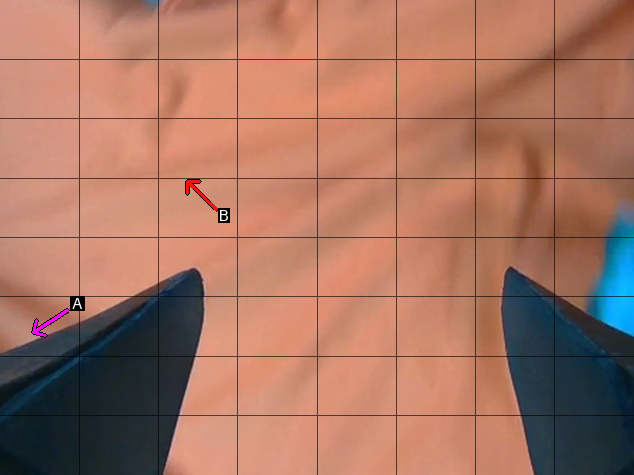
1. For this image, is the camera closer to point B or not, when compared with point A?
yes
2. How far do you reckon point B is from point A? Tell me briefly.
The estimated distance from point A to point B is 17.8 centimeters.
